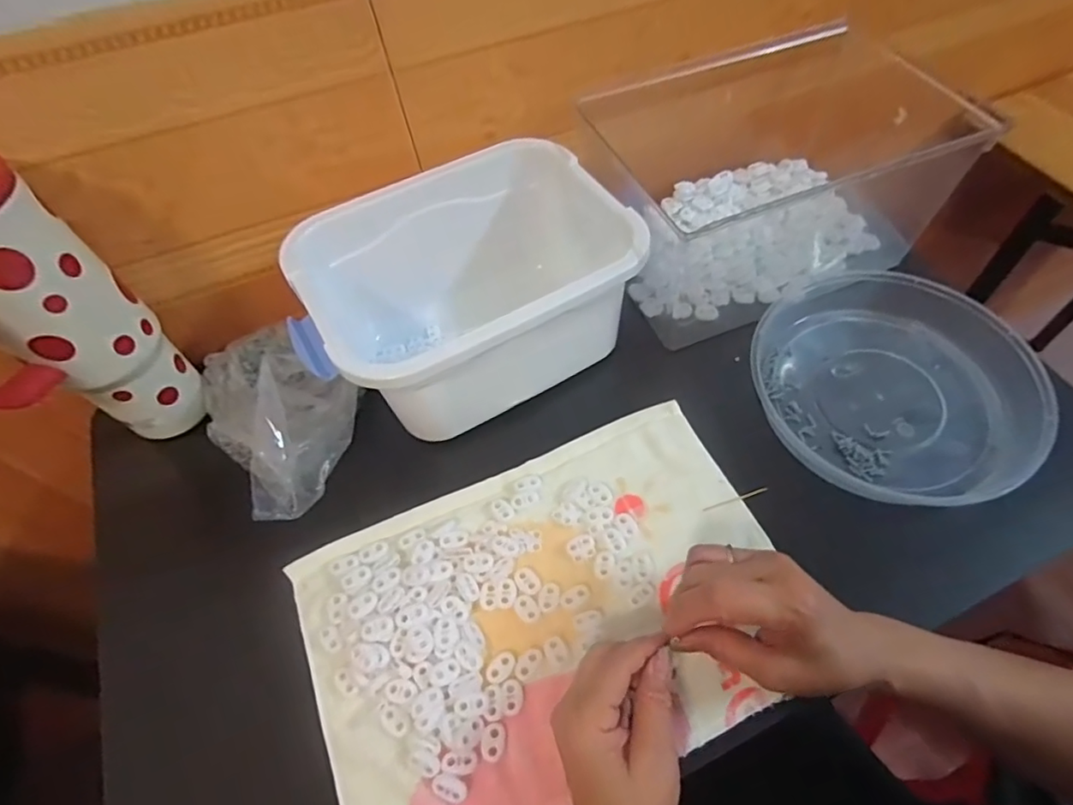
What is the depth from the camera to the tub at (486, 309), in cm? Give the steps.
Edges: (334, 365), (631, 208)
Physical size parallel to the image plane ≈ 29.1 cm
Size in the image = √((631 - 334)² + (365 - 208)²) = 336 px
Focal length ≈ 540 px
Depth = focal length · physical size / size in the image = 540 · 29.1 / 336 = 46.8 cm
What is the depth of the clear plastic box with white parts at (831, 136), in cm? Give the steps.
Edges: (652, 242), (1005, 127)
Physical size parallel to the image plane ≈ 36.3 cm
Size in the image = √((1005 - 652)² + (242 - 127)²) = 371 px
Depth = focal length · physical size / size in the image = 540 · 36.3 / 371 = 52.8 cm
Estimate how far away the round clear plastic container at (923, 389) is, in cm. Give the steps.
Edges: (756, 389), (1054, 389)
Physical size parallel to the image plane ≈ 25.5 cm
Size in the image = 1054 - 756 = 298 px
Depth = focal length · physical size / size in the image = 540 · 25.5 / 298 = 46.2 cm
